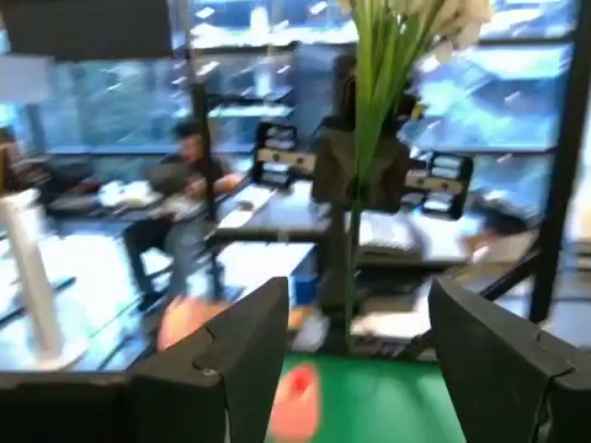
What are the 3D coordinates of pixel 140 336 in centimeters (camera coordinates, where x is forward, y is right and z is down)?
(255.9, -95.9, 72.0)

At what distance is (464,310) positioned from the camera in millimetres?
81

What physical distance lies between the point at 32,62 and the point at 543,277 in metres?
3.880

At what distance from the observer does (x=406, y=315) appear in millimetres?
902

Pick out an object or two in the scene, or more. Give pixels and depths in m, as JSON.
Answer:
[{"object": "loose pink flower", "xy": [293, 394], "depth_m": 0.705}]

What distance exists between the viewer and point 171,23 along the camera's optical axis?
3.163 metres

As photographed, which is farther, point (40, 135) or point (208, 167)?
point (40, 135)

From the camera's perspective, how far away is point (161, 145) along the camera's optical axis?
3538mm

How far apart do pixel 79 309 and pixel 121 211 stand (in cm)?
106.8

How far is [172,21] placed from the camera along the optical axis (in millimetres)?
3173

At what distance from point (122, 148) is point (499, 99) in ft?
10.231

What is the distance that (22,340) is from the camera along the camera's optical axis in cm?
251.6

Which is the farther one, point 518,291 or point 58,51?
point 58,51

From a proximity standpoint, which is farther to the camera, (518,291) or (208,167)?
(208,167)

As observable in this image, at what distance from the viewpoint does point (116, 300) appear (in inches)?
115.51

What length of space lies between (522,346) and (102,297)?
3325 mm

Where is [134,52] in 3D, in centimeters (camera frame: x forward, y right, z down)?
(324.0, -125.5, -133.1)

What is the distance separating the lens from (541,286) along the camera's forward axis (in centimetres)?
64.5
